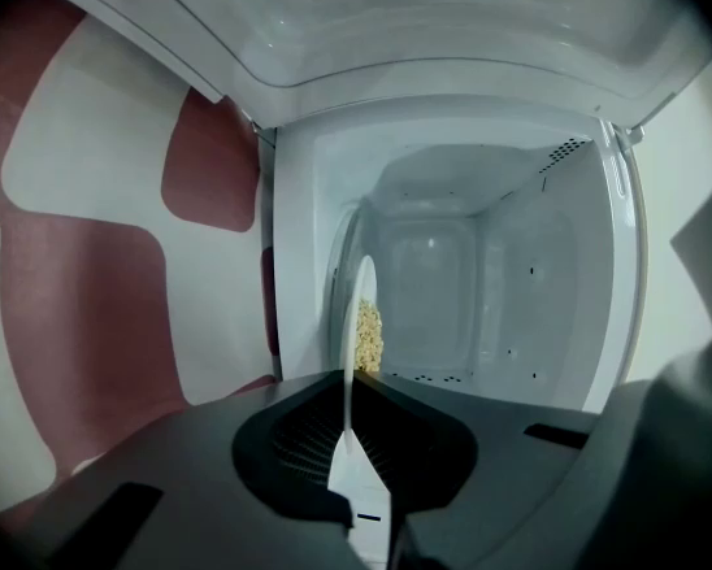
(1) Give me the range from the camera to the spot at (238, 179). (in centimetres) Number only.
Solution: 9.6
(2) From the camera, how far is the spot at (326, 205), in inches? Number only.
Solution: 4.5
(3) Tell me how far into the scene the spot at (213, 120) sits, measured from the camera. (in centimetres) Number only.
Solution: 6.9
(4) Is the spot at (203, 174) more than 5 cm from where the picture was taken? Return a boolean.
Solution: True
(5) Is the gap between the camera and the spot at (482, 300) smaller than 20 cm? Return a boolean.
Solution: False
